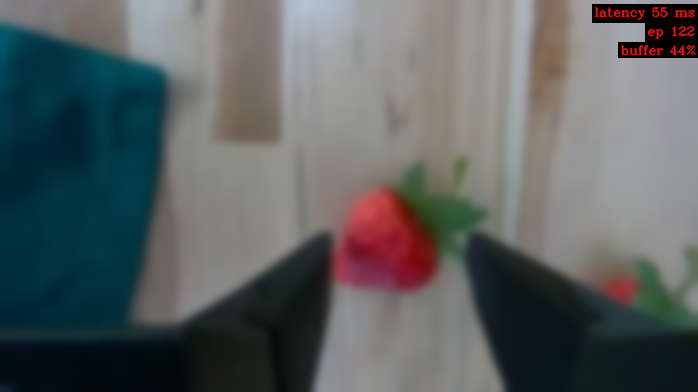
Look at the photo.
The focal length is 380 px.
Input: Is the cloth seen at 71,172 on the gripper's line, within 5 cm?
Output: No.
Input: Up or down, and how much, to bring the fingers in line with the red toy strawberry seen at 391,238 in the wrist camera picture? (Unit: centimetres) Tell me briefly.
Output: Should be 0.2 cm up.
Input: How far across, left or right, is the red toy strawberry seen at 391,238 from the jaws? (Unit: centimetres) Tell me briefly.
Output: Approximately 0.5 cm left.
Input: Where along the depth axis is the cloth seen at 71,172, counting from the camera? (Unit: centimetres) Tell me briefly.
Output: Roughly 10.5 cm.
